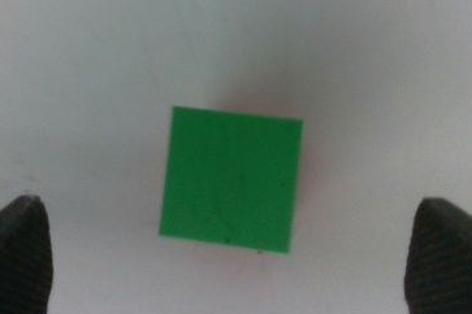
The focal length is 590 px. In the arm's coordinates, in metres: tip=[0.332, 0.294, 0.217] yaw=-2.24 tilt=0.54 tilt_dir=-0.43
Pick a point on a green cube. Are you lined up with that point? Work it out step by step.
Green cube: at (234, 149)
Going straight down, the gripper lands at: (252, 221)
Error right in the picture: about -0.006 m
Error up in the picture: about 0.027 m
Picture right, in the arm's axes = (cos(yaw), sin(yaw)) = (cos(-2.24), sin(-2.24)) = (-0.620, -0.784)
Picture up, in the arm's axes = (-sin(yaw), cos(yaw)) = (0.784, -0.620)
Move = error right * picture right + error up * picture up = -0.006 * (-0.620, -0.784) + 0.027 * (0.784, -0.620) = (0.025, -0.012) m
New position = tip + move = (0.332, 0.294) + (0.025, -0.012) = (0.357, 0.282) m
Length of the move = sqrt(0.025^2 + (-0.012)^2) = 0.028 m
Lined up (within 0.02 m)? 0.028 >= 0.02, so no
